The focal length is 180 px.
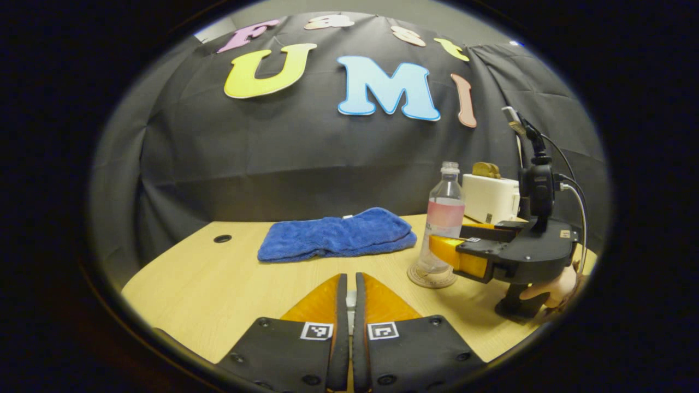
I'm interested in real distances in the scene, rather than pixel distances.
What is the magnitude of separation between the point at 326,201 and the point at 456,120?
63.8 cm

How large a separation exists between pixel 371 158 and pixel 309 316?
536 millimetres

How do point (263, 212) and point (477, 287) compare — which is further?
point (263, 212)

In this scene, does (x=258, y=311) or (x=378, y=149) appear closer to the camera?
(x=258, y=311)

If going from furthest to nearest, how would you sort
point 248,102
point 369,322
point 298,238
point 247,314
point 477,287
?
point 248,102 > point 298,238 > point 477,287 > point 247,314 > point 369,322

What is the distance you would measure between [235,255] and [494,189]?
2.434ft

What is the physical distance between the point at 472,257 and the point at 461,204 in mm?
89

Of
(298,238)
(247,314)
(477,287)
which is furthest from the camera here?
(298,238)

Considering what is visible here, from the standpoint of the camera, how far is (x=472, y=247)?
15.1 centimetres

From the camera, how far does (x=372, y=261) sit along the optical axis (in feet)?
1.10

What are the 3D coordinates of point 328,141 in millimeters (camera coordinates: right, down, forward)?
(-67, -212, 513)

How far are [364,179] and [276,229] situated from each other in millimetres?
323

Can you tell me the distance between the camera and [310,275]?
0.28 meters

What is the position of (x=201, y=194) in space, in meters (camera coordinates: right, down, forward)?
(-0.538, -0.030, 0.464)

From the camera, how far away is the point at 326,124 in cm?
49.9

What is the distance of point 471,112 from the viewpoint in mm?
545

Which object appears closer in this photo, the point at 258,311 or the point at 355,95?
the point at 258,311

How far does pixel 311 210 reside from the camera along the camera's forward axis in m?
0.56

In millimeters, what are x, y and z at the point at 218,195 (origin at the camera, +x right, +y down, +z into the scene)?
(-460, -25, 486)

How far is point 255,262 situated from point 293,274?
0.329ft

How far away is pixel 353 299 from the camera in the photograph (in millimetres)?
90

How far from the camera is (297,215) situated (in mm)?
562

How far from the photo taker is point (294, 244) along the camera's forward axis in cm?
34.3
